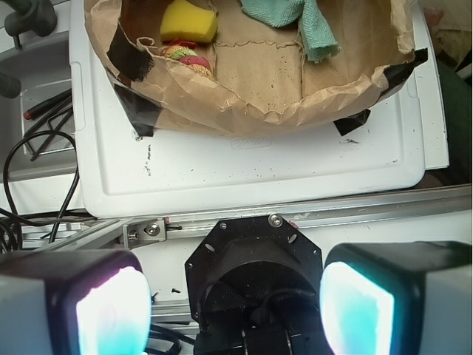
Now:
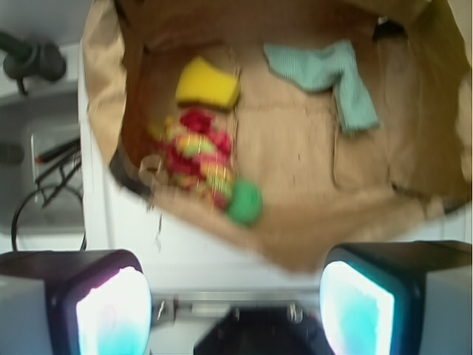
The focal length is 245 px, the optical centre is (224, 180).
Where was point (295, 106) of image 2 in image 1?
[267, 43]
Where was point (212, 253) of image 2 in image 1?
[199, 174]
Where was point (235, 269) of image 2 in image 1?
[220, 187]
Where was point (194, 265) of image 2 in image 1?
[182, 186]
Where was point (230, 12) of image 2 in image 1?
out of view
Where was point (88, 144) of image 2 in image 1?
[78, 83]
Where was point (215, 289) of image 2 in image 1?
[203, 207]
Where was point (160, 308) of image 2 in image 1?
[152, 228]
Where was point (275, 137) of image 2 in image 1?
[250, 69]
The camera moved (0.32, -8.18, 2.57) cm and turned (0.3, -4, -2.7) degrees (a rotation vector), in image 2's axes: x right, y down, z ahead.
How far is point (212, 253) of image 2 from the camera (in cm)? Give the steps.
In image 1: (199, 174)
Lens distortion: small
With the camera's turn undone = (199, 174) rotated by (-0.3, 4, 2.7) degrees = (216, 175)
Shift in y = 175 − 253 = -78 px
Pixels from centre = 175 − 180 = -5 px
Depth = (focal length × move down − pixels from centre × move ahead) ÷ shift = (245 × (-8.18) − (-5) × 2.57) ÷ (-78) = (-2004.1 − (-12.85)) ÷ (-78) = -1991.25 ÷ (-78) = 25.5 cm
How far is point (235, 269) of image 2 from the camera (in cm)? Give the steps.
In image 1: (220, 187)
Lens distortion: small
With the camera's turn undone = (220, 187) rotated by (-0.3, 4, 2.7) degrees = (237, 189)
Shift in y = 189 − 269 = -80 px
Pixels from centre = 189 − 180 = 9 px
Depth = (focal length × move down − pixels from centre × move ahead) ÷ shift = (245 × (-8.18) − 9 × 2.57) ÷ (-80) = (-2004.1 − 23.13) ÷ (-80) = -2027.23 ÷ (-80) = 25.3 cm
